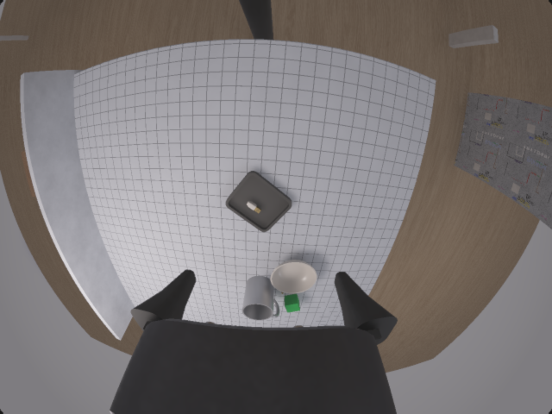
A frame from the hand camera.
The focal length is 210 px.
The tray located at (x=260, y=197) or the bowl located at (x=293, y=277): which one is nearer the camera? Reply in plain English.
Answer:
It's the tray.
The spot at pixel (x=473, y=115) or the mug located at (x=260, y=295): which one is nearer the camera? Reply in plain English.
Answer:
It's the mug located at (x=260, y=295).
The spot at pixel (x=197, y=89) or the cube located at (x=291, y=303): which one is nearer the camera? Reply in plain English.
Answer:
It's the spot at pixel (x=197, y=89).
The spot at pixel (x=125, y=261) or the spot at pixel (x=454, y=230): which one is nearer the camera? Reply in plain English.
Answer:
It's the spot at pixel (x=125, y=261).
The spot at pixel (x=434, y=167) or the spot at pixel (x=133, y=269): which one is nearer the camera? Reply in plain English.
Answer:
It's the spot at pixel (x=133, y=269).
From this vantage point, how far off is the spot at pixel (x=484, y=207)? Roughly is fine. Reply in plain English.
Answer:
1457 millimetres from the camera.
